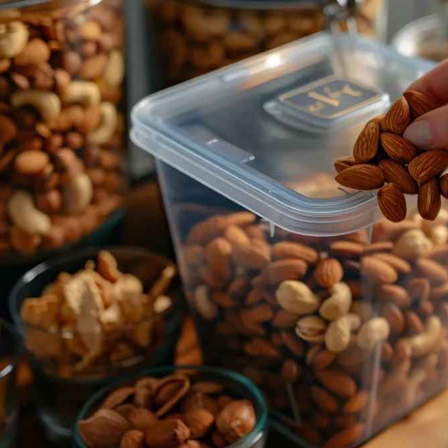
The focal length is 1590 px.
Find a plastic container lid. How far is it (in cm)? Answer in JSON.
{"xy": [288, 129], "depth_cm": 86.3}
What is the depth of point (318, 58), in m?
0.945
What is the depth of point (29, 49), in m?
0.877
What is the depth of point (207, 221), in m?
0.863
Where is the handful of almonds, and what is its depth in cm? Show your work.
Position in the image: (399, 163)
Edges: (373, 119), (433, 220)
Apparent size = √((433 - 373)² + (220 - 119)²) = 117 px
True size ≈ 5.9 cm
Depth = focal length · true size / apparent size = 1590 · 5.9 / 117 = 80.2 cm
